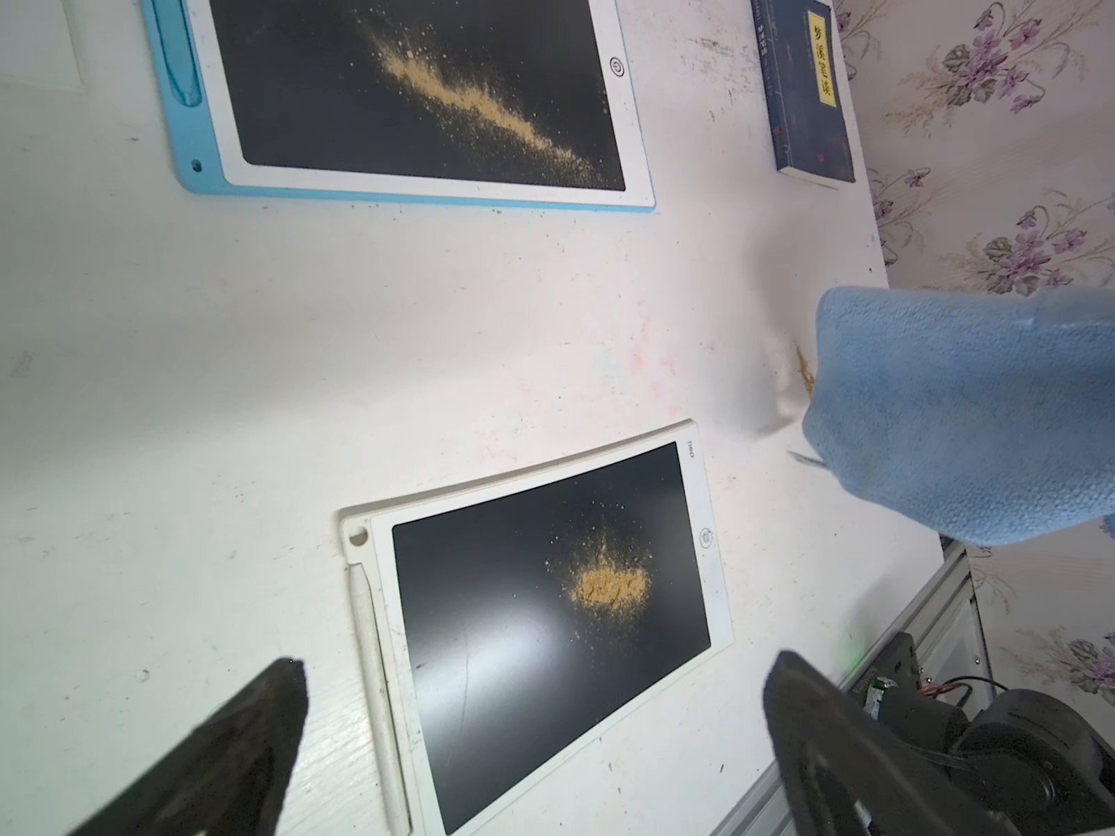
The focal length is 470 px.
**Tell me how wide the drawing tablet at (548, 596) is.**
15.2 cm

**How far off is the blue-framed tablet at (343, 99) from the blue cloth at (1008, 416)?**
38.9 cm

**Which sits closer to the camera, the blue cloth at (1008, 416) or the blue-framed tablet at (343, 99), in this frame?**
the blue-framed tablet

